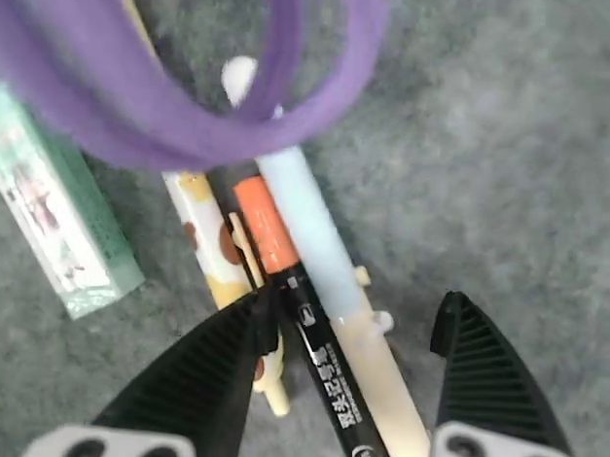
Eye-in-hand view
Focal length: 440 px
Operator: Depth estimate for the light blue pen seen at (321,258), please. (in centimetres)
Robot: About 11.7 cm from the camera.
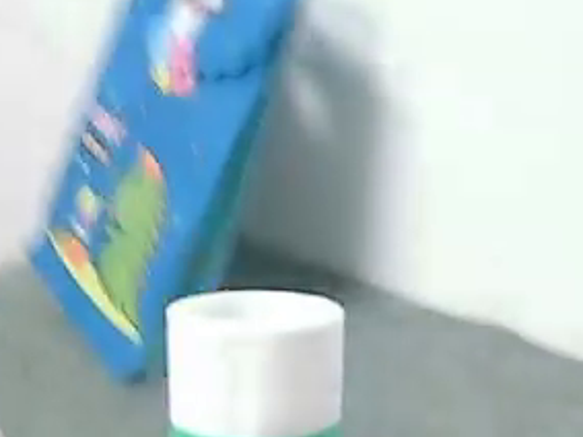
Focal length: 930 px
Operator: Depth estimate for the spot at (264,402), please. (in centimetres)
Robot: About 10.3 cm from the camera.
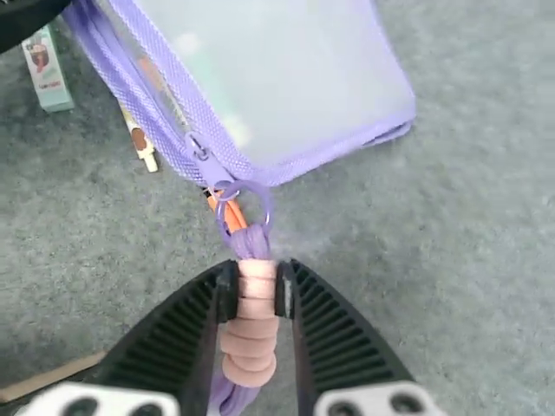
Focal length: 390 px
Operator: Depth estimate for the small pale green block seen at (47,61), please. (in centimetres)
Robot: About 23.2 cm from the camera.
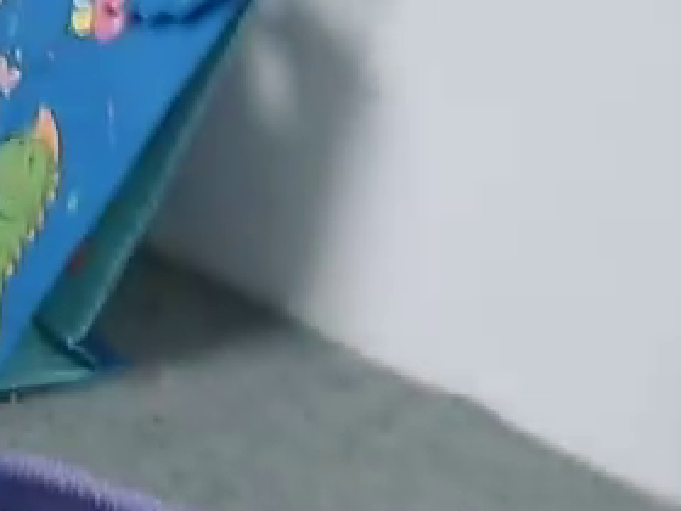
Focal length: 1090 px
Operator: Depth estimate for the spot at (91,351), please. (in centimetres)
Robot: About 53.2 cm from the camera.
